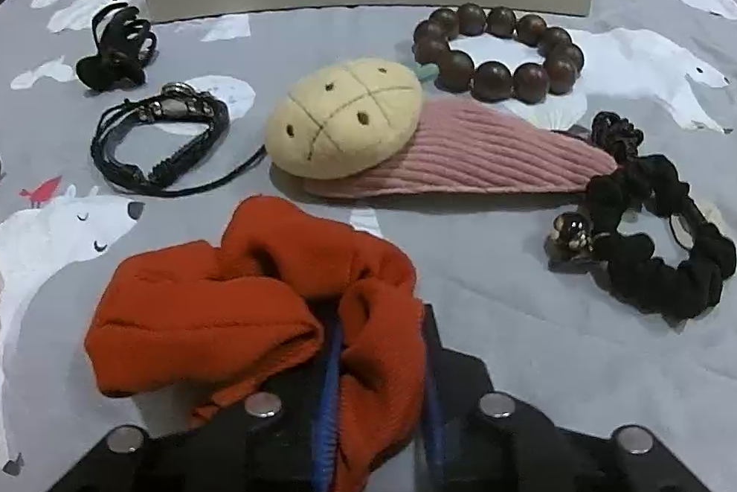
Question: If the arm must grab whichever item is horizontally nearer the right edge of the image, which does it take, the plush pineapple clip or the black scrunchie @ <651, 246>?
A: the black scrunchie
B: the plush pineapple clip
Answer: A

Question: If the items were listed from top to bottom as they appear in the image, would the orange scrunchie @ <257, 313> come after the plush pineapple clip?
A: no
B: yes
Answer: B

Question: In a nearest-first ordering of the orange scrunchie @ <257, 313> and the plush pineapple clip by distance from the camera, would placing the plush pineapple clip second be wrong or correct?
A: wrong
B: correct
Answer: B

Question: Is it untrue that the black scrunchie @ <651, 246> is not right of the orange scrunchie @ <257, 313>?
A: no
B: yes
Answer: B

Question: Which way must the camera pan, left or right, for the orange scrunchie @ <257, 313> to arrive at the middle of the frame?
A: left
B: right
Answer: A

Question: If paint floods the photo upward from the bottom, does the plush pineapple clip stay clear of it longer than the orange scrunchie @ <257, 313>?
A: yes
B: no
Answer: A

